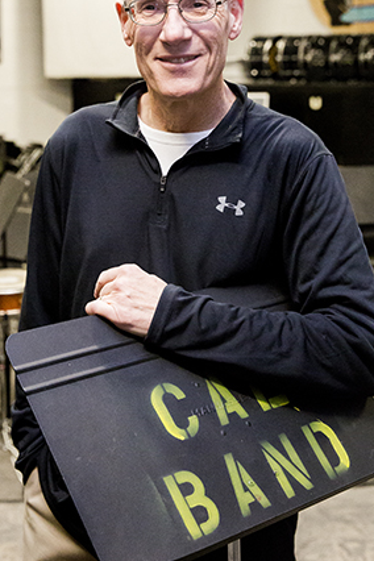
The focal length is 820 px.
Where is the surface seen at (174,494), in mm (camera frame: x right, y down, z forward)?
(-17, 287, 1112)

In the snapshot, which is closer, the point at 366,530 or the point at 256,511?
the point at 256,511

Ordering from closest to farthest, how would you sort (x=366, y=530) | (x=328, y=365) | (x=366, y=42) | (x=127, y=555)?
(x=127, y=555) → (x=328, y=365) → (x=366, y=530) → (x=366, y=42)

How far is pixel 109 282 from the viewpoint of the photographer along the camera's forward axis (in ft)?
4.15

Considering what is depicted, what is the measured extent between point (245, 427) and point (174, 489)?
149mm

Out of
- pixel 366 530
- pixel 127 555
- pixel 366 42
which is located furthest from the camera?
pixel 366 42

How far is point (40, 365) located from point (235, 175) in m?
0.47

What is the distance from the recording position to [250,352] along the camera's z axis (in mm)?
1217

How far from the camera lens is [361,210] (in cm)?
504

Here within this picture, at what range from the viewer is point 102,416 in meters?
1.14

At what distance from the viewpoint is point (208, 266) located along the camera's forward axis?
1366mm

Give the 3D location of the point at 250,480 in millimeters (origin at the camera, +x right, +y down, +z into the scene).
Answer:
(90, 280, 1160)

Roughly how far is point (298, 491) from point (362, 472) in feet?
0.38

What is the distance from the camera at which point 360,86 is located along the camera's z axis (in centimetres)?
709

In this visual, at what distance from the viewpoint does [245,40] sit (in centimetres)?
952

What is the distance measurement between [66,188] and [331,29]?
812 cm

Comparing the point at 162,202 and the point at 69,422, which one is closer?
the point at 69,422

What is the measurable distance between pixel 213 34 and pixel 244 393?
23.0 inches

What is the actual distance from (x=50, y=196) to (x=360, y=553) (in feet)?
7.98

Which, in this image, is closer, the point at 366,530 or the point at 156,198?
the point at 156,198

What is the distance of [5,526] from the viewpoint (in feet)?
11.9

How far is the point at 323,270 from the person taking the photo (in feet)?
4.23

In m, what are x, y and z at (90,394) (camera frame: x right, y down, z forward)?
(-0.14, 0.16, 1.15)
